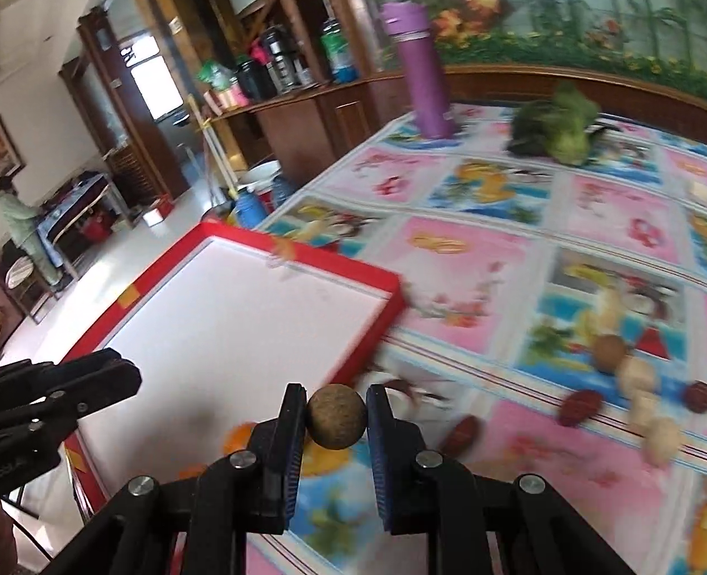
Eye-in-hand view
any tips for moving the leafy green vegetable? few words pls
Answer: Grip gently, don't crush the leaves
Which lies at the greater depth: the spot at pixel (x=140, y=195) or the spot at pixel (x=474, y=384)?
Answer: spot at pixel (x=140, y=195)
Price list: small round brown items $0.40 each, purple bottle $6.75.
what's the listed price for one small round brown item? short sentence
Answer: Each one is listed at $0.40.
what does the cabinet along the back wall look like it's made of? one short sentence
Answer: It looks like it's made of dark brown wood.
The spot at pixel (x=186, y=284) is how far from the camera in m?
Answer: 0.330
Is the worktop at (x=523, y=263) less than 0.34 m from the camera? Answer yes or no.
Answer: yes
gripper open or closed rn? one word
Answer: Closed
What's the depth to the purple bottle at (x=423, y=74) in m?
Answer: 0.418
